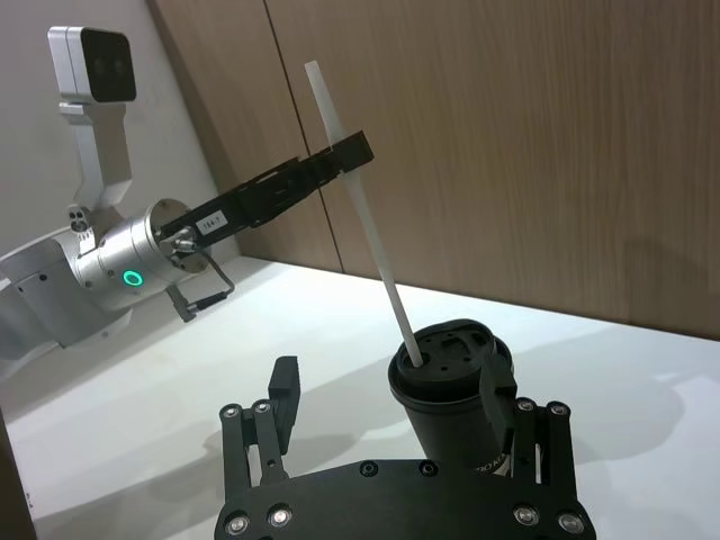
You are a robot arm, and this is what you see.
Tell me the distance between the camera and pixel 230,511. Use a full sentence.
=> The distance between the lens and pixel 230,511 is 104mm.
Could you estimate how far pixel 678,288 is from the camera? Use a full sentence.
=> From where the picture was taken, pixel 678,288 is about 408mm away.
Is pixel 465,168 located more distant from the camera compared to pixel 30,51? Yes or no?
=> No
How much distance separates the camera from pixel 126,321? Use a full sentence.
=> Pixel 126,321 appears at a camera distance of 356mm.
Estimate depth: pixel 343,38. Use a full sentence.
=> The photo places pixel 343,38 at a depth of 548mm.
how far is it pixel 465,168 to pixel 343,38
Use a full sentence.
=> distance from pixel 465,168 to pixel 343,38 is roughly 225mm
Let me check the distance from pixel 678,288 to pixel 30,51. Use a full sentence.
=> Pixel 678,288 and pixel 30,51 are 959mm apart.
